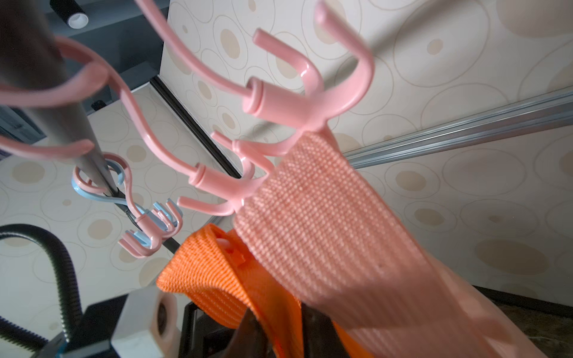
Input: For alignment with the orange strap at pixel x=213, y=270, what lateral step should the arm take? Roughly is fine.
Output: Left: 3 centimetres.
